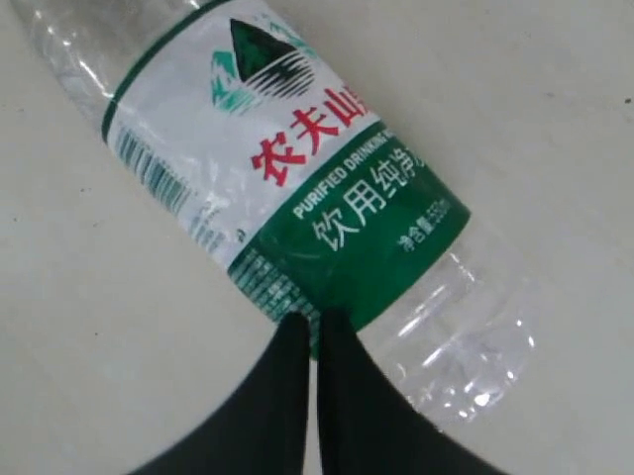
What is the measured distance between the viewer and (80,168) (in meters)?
0.215

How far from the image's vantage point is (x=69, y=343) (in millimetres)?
233

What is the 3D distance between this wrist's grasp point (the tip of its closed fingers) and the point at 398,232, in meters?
0.037

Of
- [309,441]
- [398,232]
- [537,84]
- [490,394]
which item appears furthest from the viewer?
[490,394]

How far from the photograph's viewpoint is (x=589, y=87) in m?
0.158

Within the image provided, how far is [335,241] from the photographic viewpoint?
0.417 ft

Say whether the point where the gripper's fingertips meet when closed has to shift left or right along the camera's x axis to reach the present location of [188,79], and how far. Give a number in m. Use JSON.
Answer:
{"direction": "left", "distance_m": 0.034}

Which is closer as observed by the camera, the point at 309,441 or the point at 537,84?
the point at 309,441

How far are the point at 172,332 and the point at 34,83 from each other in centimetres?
12.4

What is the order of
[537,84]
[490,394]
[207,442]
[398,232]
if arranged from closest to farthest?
[207,442]
[398,232]
[537,84]
[490,394]

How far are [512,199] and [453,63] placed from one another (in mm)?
51

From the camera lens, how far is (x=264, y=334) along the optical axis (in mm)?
204

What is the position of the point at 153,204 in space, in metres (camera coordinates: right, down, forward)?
(-0.069, -0.005, 0.208)

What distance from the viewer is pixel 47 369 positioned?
23.9cm

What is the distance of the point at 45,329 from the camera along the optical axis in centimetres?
23.5

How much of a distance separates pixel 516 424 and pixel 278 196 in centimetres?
12.9

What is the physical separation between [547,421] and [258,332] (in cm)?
11.4

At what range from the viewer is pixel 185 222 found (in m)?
0.140

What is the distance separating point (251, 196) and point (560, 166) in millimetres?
105

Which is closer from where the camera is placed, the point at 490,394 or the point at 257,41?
the point at 257,41

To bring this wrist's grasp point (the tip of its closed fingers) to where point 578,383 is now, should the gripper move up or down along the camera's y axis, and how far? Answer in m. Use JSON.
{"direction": "down", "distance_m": 0.027}

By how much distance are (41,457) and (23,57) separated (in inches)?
7.69

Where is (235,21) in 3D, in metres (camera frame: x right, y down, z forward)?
(-0.022, -0.054, 0.137)

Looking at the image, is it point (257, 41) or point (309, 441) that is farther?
point (257, 41)

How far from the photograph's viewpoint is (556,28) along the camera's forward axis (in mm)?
158

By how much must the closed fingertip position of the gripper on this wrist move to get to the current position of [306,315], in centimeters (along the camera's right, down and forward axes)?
(-0.2, -0.5, 1.1)

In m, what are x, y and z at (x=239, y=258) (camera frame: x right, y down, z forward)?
(-0.021, 0.012, 0.134)
